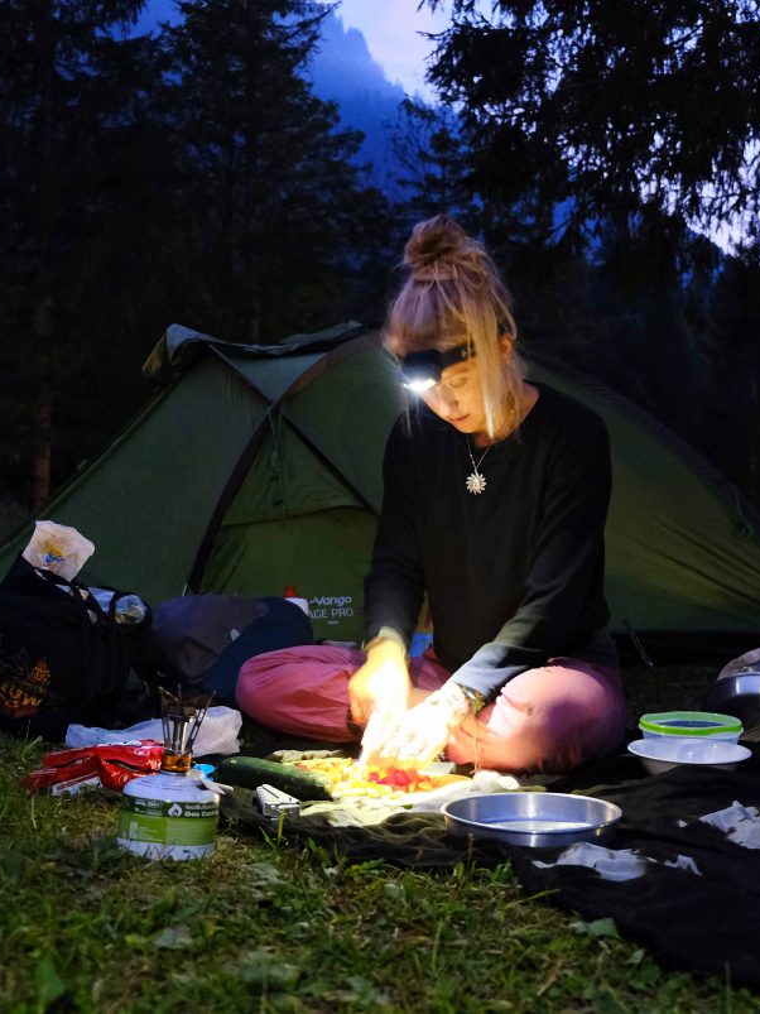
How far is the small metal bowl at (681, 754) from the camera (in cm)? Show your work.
Edge pixels: (635, 757), (748, 748)
Real size ≈ 30.6 cm
Apparent size = sqrt((748 - 635)^2 + (757 - 748)^2) = 113 px
Focal length ≈ 1190 px
Depth = focal length * real size / apparent size = 1190 * 30.6 / 113 = 322.2 cm
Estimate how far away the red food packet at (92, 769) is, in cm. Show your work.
Edge pixels: (23, 778), (160, 766)
Real size ≈ 33.5 cm
Apparent size = sqrt((160 - 23)^2 + (778 - 766)^2) = 138 px
Depth = focal length * real size / apparent size = 1190 * 33.5 / 138 = 288.9 cm
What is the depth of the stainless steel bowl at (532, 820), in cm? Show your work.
Edge pixels: (445, 818), (621, 818)
Real size ≈ 38.3 cm
Apparent size = 621 - 445 = 176 px
Depth = focal length * real size / apparent size = 1190 * 38.3 / 176 = 259.0 cm
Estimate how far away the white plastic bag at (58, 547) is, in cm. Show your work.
Edge pixels: (34, 525), (94, 552)
Real size ≈ 21.9 cm
Apparent size = sqrt((94 - 34)^2 + (552 - 525)^2) = 66 px
Depth = focal length * real size / apparent size = 1190 * 21.9 / 66 = 394.9 cm
